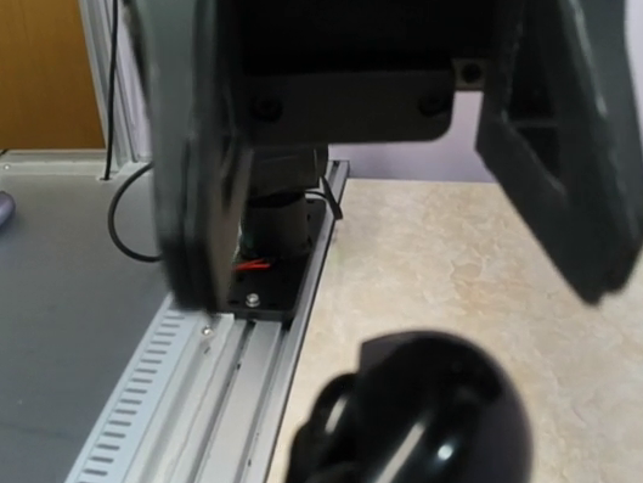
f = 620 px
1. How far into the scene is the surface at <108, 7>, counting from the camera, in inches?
Approximately 27.1 inches.
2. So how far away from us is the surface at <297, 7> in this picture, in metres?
The camera is 0.130 metres from the surface at <297, 7>.
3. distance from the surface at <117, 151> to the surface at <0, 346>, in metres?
Roughly 0.355 metres.
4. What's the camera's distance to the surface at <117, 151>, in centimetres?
I'd estimate 77.9 centimetres.
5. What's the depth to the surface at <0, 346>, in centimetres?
The depth is 48.9 centimetres.
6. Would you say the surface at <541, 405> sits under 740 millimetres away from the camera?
yes
